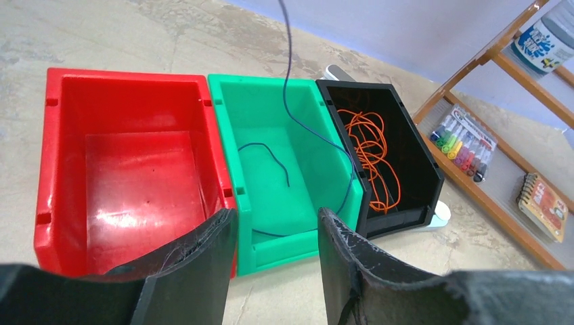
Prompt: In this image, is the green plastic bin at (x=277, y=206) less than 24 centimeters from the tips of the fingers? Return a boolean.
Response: True

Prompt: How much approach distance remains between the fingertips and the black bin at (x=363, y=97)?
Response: 236 millimeters.

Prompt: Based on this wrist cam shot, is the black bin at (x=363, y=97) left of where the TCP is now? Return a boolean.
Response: False

